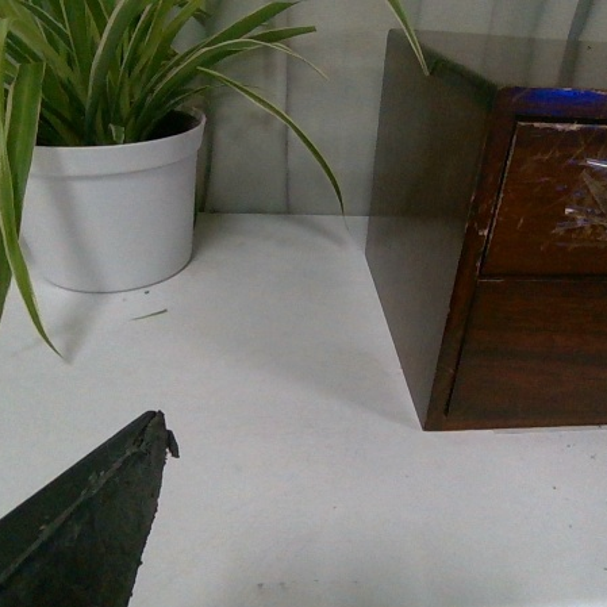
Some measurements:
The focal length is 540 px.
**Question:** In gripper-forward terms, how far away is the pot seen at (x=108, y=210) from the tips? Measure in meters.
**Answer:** 0.324 m.

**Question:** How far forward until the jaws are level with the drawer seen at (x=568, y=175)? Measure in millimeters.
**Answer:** 177 mm.

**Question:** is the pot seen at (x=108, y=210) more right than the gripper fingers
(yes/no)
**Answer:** No.

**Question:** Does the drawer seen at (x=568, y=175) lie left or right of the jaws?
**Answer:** Right.

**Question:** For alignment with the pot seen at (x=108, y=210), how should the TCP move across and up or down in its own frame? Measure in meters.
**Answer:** Left by 0.181 m and down by 0.055 m.

